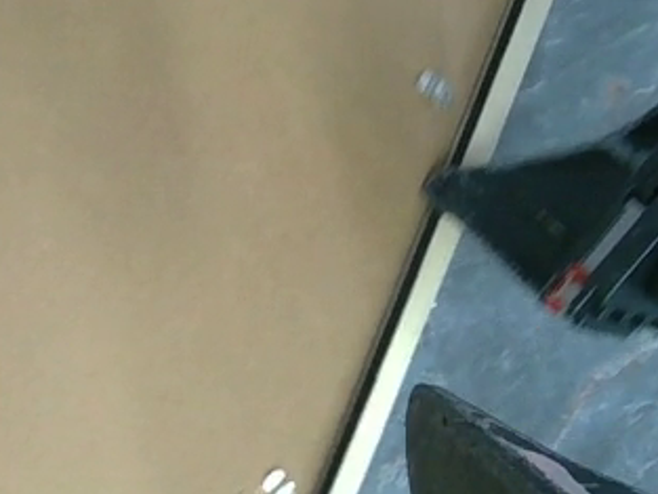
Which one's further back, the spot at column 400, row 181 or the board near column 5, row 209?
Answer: spot at column 400, row 181
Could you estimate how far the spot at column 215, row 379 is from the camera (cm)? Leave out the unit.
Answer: 37.2
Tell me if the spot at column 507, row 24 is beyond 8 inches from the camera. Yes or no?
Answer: yes
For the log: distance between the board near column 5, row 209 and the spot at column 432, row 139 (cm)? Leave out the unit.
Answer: 19.8
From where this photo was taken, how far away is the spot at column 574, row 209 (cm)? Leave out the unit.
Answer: 37.9
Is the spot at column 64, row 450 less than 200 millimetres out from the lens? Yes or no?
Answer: no
